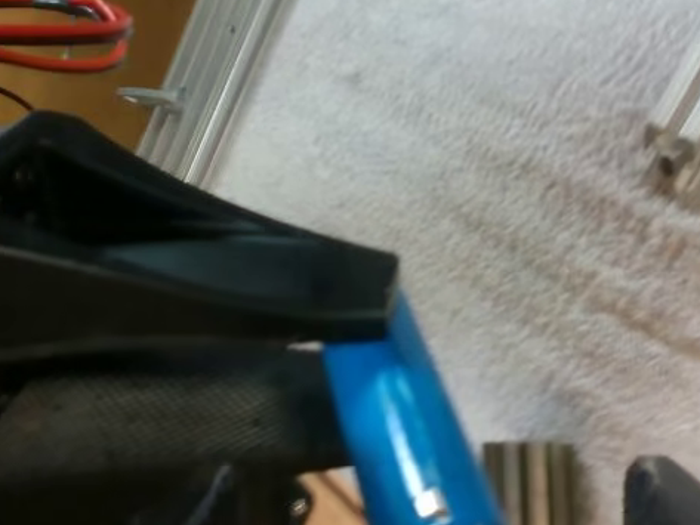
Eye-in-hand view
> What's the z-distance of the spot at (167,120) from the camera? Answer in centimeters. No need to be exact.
Around 64 centimeters
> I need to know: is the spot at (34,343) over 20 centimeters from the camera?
No
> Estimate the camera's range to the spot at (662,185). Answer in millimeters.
Around 382 millimeters
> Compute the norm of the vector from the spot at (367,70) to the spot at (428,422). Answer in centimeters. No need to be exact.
Around 42 centimeters
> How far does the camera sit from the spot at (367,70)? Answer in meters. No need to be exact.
Around 0.53 meters
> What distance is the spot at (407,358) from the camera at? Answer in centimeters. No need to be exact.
Around 14 centimeters
